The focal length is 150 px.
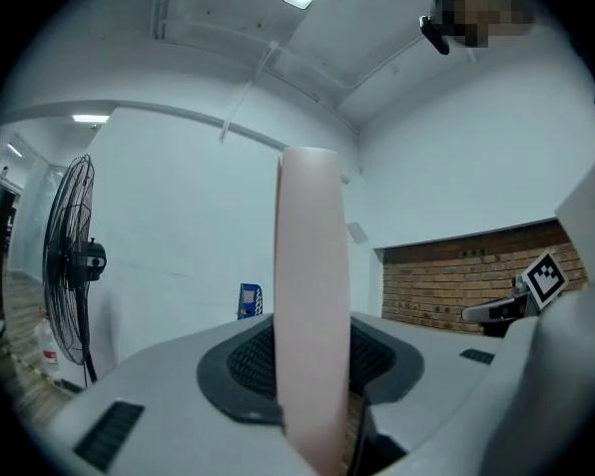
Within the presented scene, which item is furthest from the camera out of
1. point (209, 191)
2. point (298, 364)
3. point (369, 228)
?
point (369, 228)

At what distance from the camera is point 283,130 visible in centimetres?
113.3

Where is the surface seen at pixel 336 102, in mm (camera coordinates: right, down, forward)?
(479, -1737, 1498)

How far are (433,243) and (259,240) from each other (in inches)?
52.03

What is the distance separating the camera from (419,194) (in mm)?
986

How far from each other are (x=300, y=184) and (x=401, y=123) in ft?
6.24

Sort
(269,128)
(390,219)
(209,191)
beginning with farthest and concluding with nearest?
(390,219) → (269,128) → (209,191)

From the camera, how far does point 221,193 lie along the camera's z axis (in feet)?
2.90

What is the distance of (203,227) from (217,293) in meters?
0.39

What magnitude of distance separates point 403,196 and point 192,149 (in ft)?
5.47

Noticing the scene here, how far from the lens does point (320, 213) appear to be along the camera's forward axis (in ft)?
0.33

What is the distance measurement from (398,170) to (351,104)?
105.5cm

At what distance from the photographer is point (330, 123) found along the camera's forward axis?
4.861 feet

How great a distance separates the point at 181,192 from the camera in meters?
0.76

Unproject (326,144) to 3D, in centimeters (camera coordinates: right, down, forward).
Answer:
(29.1, -96.0, 137.5)

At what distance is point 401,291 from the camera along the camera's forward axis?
109.2 cm

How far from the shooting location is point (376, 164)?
140.1 centimetres

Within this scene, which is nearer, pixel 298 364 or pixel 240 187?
pixel 298 364

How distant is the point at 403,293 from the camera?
1.07 meters

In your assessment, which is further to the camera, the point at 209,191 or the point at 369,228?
the point at 369,228

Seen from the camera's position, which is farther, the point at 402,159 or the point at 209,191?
the point at 402,159

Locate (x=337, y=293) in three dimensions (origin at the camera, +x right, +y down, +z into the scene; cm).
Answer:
(2.5, 3.5, 8.8)

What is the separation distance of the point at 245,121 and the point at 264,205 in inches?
27.76
